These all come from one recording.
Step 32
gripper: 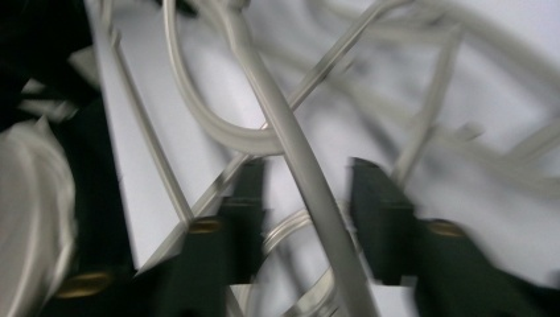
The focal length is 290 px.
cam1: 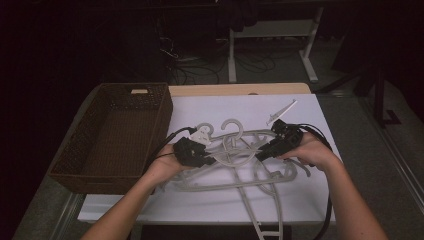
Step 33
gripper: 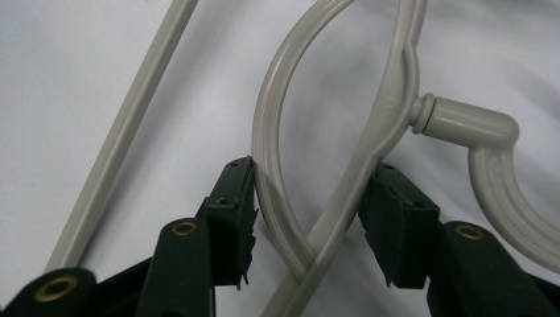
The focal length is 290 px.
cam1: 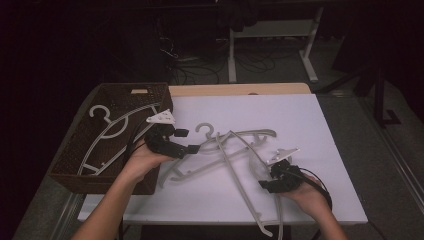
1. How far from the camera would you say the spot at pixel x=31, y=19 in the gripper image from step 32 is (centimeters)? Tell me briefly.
Approximately 38.6cm.
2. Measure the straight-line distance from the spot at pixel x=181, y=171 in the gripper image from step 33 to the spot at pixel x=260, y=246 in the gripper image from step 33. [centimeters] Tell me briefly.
It's about 4.8cm.
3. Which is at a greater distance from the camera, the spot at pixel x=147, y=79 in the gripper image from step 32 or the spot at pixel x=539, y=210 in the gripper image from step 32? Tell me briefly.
Farther: the spot at pixel x=147, y=79 in the gripper image from step 32
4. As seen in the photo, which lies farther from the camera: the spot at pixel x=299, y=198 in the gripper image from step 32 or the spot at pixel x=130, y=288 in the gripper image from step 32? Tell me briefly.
Probably the spot at pixel x=299, y=198 in the gripper image from step 32.
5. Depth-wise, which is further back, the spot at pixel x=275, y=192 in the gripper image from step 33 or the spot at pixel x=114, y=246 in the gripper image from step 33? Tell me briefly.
The spot at pixel x=114, y=246 in the gripper image from step 33, I'd say.
